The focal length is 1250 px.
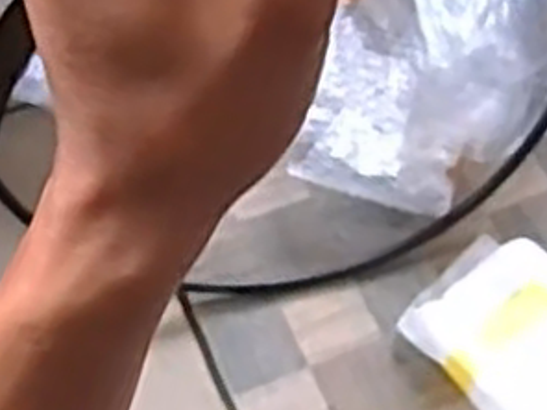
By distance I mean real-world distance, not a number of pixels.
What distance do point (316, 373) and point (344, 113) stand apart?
21.8 cm

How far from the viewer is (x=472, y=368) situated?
94.6cm

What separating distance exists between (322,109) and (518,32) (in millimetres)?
169

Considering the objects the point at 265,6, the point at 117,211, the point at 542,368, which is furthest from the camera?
the point at 542,368

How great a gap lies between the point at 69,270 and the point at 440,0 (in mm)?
784

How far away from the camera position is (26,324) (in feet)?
0.998

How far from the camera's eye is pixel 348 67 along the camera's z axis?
3.657ft

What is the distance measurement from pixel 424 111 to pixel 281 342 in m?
0.214

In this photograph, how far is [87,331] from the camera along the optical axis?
306 mm

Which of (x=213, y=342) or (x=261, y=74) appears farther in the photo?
(x=213, y=342)

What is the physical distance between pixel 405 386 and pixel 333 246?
0.127 m

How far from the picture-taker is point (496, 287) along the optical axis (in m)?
0.984

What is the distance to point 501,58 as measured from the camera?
40.81 inches

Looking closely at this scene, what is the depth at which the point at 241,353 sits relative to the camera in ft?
3.237

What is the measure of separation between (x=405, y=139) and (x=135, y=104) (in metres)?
0.757

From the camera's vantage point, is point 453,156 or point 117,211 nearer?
point 117,211

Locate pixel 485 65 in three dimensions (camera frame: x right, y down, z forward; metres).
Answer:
(0.171, -0.114, 1.036)

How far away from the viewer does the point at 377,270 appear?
3.397 feet

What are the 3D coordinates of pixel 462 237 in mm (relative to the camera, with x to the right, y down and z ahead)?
(153, 25, 1048)

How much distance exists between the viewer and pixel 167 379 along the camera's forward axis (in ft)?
3.212

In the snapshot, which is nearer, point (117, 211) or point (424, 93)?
point (117, 211)

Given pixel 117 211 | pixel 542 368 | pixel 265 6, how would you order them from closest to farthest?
1. pixel 265 6
2. pixel 117 211
3. pixel 542 368

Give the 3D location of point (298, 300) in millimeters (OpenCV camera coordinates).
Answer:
(19, 76, 1017)
